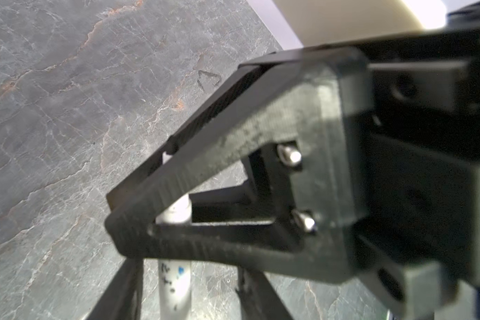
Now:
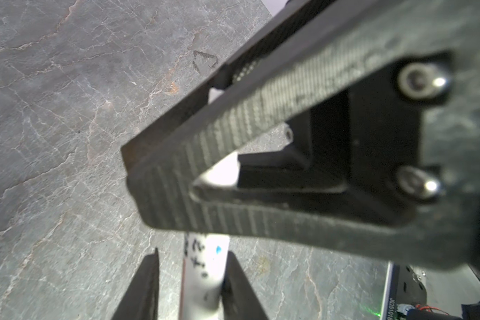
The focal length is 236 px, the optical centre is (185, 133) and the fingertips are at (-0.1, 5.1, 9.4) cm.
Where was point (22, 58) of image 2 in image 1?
[47, 78]
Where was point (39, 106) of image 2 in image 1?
[60, 120]
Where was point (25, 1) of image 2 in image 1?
[51, 29]
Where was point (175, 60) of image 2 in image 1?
[181, 79]
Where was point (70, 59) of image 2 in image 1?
[88, 79]
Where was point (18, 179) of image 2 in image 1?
[41, 184]
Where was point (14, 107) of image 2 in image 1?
[39, 121]
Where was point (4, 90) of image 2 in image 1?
[31, 106]
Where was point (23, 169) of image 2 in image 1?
[45, 175]
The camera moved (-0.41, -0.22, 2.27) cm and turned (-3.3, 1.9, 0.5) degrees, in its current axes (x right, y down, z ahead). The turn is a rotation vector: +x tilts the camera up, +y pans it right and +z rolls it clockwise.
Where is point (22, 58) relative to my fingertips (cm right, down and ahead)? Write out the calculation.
In image 1: (47, 78)
Lens distortion: small, but non-square pixels can throw off triangulation
Depth by eye ≈ 21.1 cm
Right of the camera ≈ -14.7 cm
Down from the camera ≈ -6.3 cm
Offset = (right, down, depth) − fingertips = (-14.7, -6.3, 21.1) − (-0.1, 5.1, 9.4) = (-14.6, -11.4, 11.7) cm
Between the fingers? no
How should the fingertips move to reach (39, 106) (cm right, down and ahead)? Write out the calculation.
In image 1: (60, 120)
Lens distortion: small
With the camera's turn undone = (60, 120) rotated by (3.3, -1.9, -0.5) degrees = (49, 107)
Parallax in x = 49 − 39 = 10 px
Pixels from centre = 49 − 185 = -136 px
Depth = (focal length × move right − pixels from centre × move ahead) / parallax = (236 × (-0.41) − (-136) × 2.27) / 10 = (-96.76 − (-308.72)) / 10 = 211.96 / 10 = 21.2 cm
Right of the camera ≈ -13.2 cm
Down from the camera ≈ -2.3 cm
Offset = (right, down, depth) − fingertips = (-13.2, -2.3, 21.2) − (-0.1, 5.1, 9.4) = (-13.1, -7.4, 11.8) cm
Between the fingers? no
